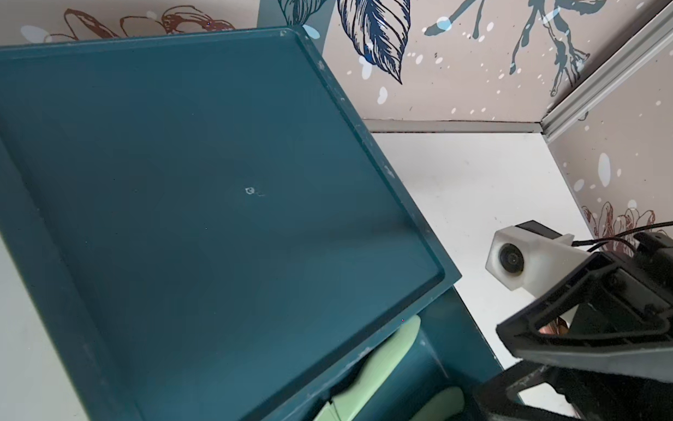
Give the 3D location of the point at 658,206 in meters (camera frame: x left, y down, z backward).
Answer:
(-0.621, -0.010, -0.610)

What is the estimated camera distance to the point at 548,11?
1.813ft

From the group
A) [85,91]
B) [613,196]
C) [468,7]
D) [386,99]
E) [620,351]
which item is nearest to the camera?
[620,351]

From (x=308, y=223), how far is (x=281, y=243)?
0.019 m

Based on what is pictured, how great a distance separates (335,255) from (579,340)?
0.418ft

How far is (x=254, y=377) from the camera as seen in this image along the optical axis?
0.557 ft

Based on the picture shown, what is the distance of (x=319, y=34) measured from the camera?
0.484 m

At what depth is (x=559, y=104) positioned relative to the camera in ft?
2.558

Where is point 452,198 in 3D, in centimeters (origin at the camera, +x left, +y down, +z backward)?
(-18.9, -1.8, -57.2)

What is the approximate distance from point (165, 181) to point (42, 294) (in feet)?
0.208

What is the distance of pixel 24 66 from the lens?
203 millimetres

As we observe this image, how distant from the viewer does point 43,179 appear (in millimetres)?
183

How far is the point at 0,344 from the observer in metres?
0.339

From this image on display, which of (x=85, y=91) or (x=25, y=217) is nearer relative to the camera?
(x=25, y=217)

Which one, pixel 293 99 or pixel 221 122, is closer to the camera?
pixel 221 122

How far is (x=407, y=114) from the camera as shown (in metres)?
0.643

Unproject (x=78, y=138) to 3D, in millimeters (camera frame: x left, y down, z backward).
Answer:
(114, -30, -195)

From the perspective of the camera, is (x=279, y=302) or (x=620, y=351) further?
(x=279, y=302)

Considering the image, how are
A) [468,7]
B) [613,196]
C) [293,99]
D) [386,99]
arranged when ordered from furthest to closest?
[613,196], [386,99], [468,7], [293,99]

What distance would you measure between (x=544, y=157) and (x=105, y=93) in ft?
2.449

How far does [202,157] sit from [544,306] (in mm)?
186

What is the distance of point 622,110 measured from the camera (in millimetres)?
659

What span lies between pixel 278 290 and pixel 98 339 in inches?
2.78
